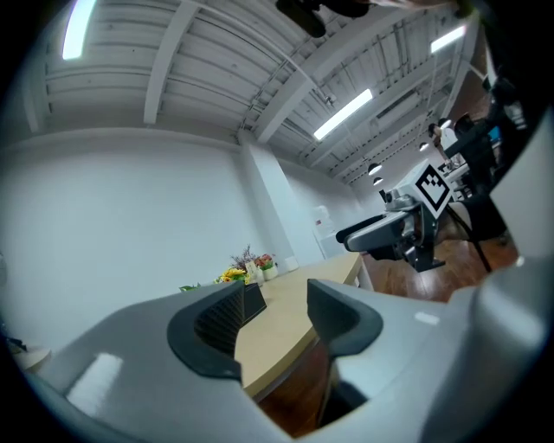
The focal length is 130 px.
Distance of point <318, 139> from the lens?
approx. 87.0 inches
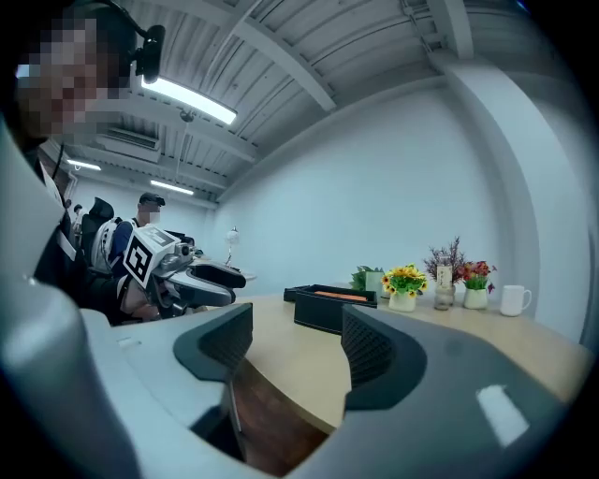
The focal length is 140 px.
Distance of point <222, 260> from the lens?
approx. 125.9 inches
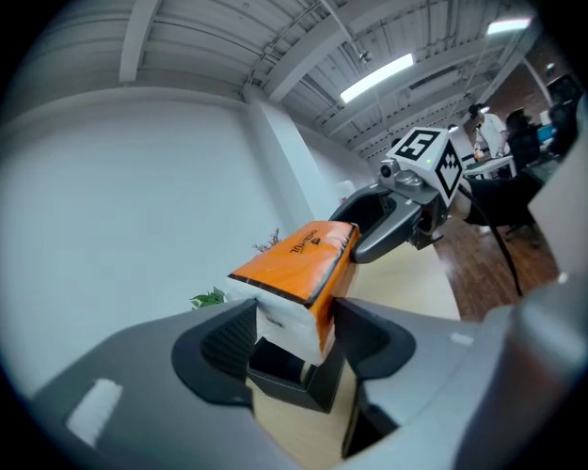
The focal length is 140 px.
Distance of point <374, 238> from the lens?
approx. 5.1 inches
